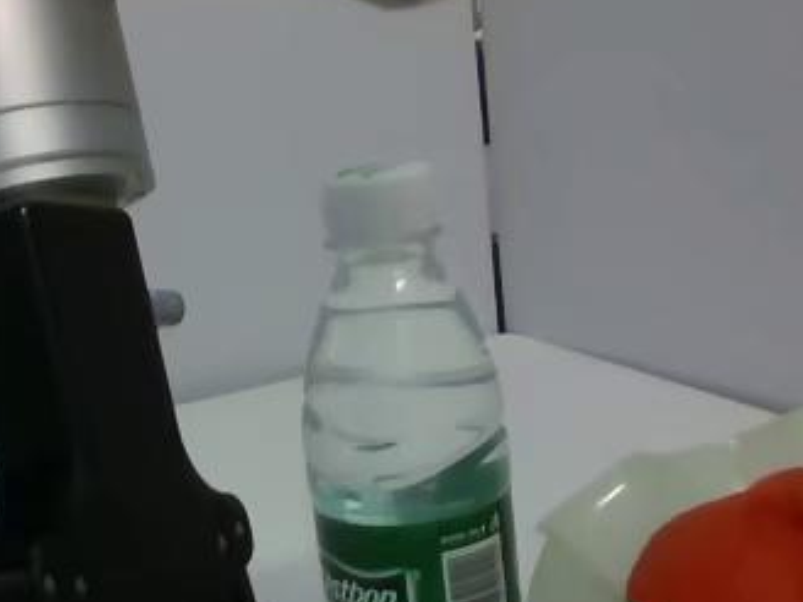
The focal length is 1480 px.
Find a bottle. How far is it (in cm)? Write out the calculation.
Position in the image: (414, 475)
Edge pixels: (309, 478), (508, 454)
Size in pixels = √((508 - 309)² + (478 - 454)²) = 200 px
Real size ≈ 5.7 cm
Distance = focal length · real size / size in pixels = 1480 · 5.7 / 200 = 42.2 cm
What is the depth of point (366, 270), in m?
0.41
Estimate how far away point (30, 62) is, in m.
0.30
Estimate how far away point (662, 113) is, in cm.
74.9
